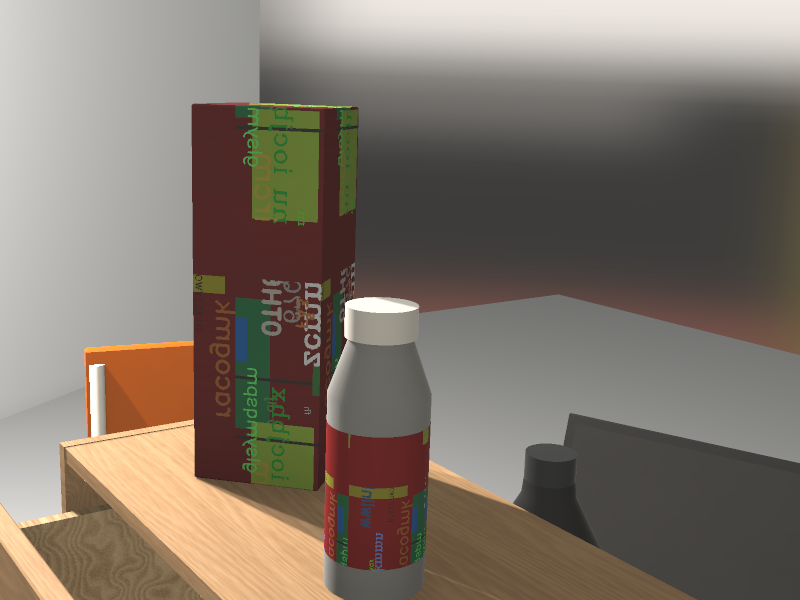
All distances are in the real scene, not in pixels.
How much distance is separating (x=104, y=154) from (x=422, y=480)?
4.312 metres

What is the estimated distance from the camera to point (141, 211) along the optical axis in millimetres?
4751

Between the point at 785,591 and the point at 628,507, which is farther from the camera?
the point at 628,507

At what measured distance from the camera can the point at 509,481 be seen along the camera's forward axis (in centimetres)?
359.0

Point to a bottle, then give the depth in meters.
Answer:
[377, 455], 0.400 meters

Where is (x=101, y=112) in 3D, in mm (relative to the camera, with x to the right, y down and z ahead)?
(-1299, -816, 4410)

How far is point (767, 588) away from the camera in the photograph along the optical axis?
0.867 metres

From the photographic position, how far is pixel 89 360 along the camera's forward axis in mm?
1923

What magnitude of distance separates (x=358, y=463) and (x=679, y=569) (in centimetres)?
59.9

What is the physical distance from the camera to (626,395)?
15.283ft

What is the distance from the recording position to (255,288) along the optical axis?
0.510 meters

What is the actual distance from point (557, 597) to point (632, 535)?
53.9cm

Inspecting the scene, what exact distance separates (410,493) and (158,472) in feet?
0.625

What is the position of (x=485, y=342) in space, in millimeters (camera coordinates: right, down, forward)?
(467, 232, 5540)

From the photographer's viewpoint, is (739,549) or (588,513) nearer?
(739,549)

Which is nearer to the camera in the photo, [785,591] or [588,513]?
[785,591]

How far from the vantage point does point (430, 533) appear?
481 millimetres

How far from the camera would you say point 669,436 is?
93.1 centimetres
